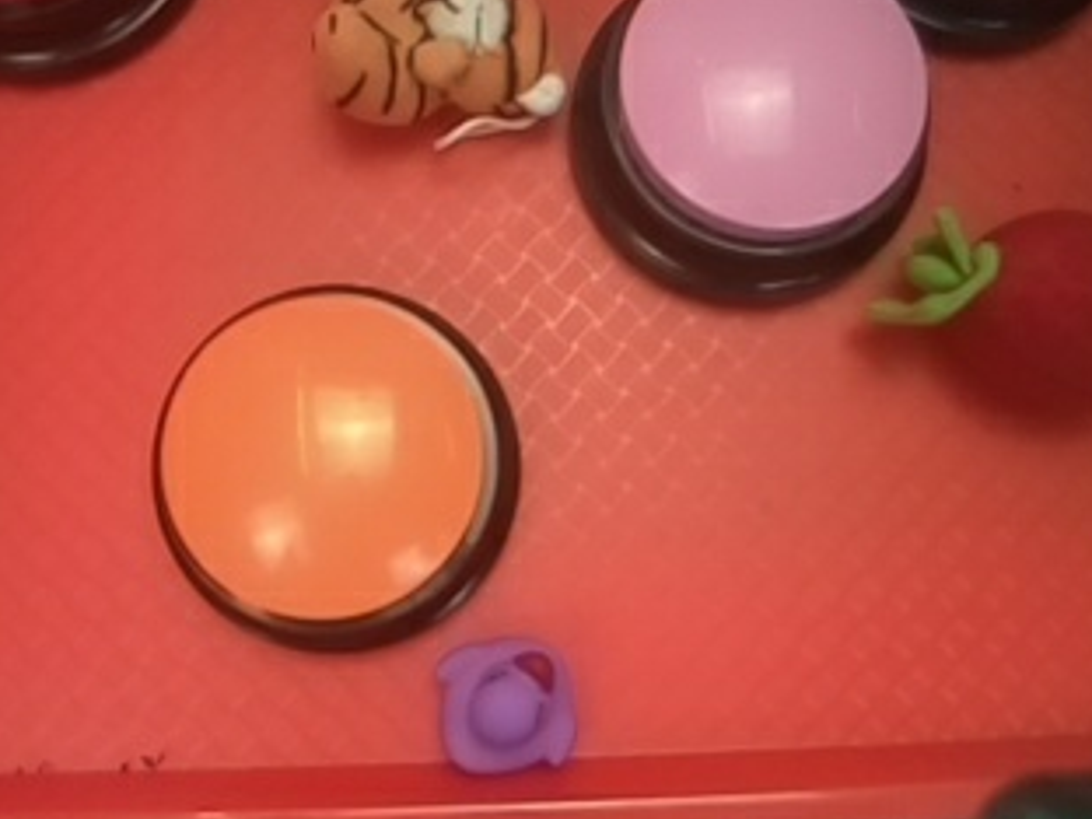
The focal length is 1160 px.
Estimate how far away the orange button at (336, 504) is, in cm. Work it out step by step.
True span ≈ 8.2 cm
Opposite edges: (336, 288), (336, 649)
Apparent span = 649 − 288 = 361 px
Distance = focal length × true span ÷ apparent span = 1160 × 8.2 ÷ 361 = 26.3 cm
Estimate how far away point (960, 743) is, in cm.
28.9
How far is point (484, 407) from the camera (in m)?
0.259
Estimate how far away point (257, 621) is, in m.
0.262
